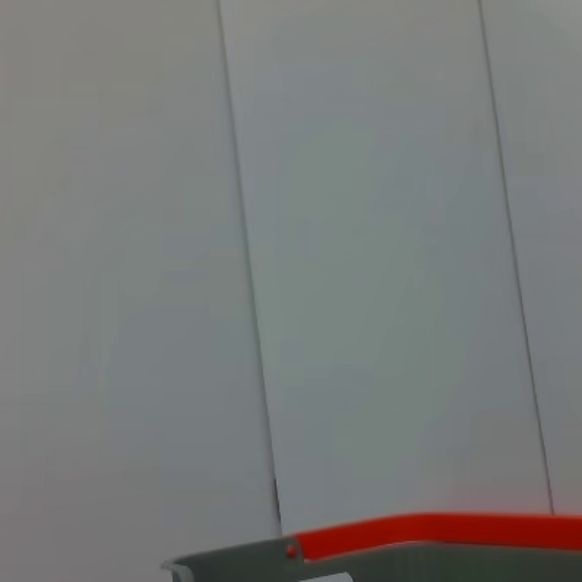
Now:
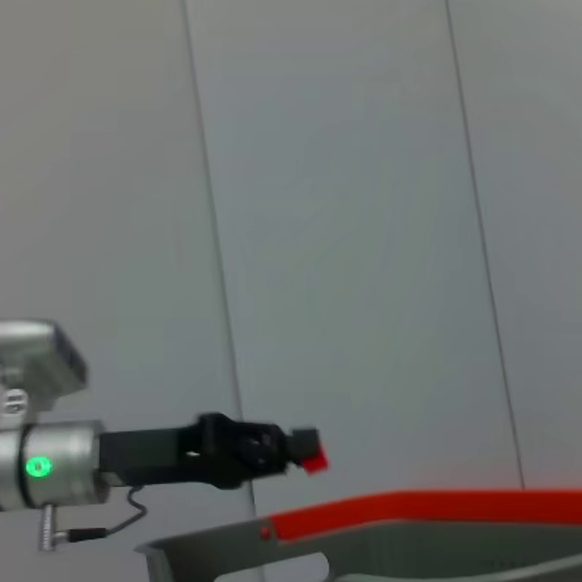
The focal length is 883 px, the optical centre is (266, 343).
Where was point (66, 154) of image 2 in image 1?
[101, 169]
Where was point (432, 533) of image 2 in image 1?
[458, 556]
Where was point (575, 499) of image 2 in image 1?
out of view
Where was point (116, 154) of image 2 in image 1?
[150, 170]
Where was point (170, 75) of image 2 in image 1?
[205, 92]
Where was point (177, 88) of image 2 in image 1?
[212, 105]
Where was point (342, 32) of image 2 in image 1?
[378, 53]
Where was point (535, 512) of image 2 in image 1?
[564, 539]
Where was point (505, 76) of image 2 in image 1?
[540, 100]
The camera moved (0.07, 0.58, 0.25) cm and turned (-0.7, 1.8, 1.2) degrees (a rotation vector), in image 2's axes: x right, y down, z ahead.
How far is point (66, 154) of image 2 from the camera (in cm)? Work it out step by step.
In image 1: (101, 169)
Lens distortion: small
Without the rotation = (101, 169) rotated by (0.7, -1.8, -1.2) degrees = (68, 160)
Shift in y = 160 - 154 = 6 px, too small to triangulate
Depth by eye: about 94.5 cm
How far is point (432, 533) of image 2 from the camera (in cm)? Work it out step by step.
In image 1: (458, 556)
Lens distortion: small
Without the rotation = (458, 556) rotated by (0.7, -1.8, -1.2) degrees = (433, 540)
Shift in y = 540 - 533 = 7 px, too small to triangulate
Depth by eye: about 72.5 cm
